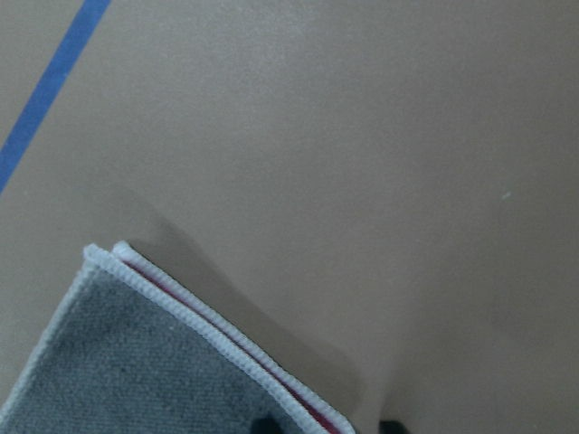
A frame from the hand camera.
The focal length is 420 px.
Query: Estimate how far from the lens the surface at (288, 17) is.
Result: 0.149 metres
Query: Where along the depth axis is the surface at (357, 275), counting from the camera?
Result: 0.150 metres
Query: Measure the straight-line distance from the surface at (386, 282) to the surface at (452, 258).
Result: 0.024 metres
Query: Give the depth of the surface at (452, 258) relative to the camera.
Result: 0.143 metres
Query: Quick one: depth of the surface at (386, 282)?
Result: 0.148 metres
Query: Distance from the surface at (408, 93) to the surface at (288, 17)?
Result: 0.051 metres
